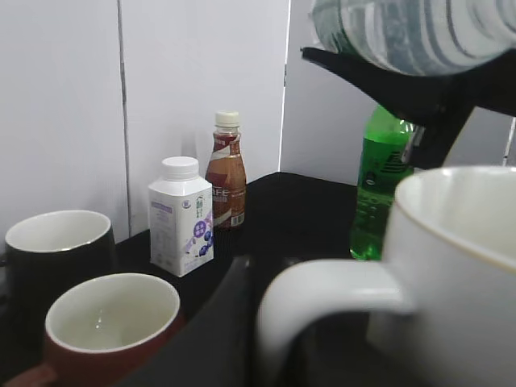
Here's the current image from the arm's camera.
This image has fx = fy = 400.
Q: Is the milk carton at <181, 214> too wide for gripper fingers that max out at 200 mm? Return a boolean.
A: false
Q: Direction in the image for moving the milk carton at <181, 214> to the red cup? Answer up or down.
A: down
Q: The brown drink bottle at <226, 181>: which way does the green bottle at <379, 185> have to move to get there, right or left?
A: left
